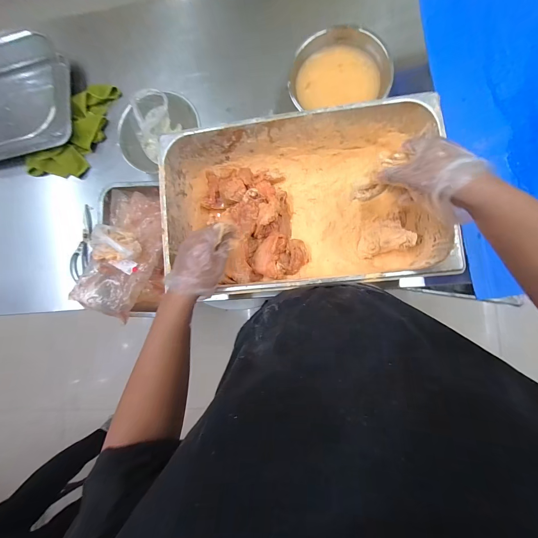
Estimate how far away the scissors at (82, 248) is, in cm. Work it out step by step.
Opposite edges: (89, 206), (74, 282)
Actual size across the view: about 19.6 cm
Size in pixels = sqrt((89 - 74)^2 + (282 - 206)^2) = 77 px
Focal length: about 270 px
Distance = focal length * actual size / size in pixels = 270 * 19.6 / 77 = 68.7 cm
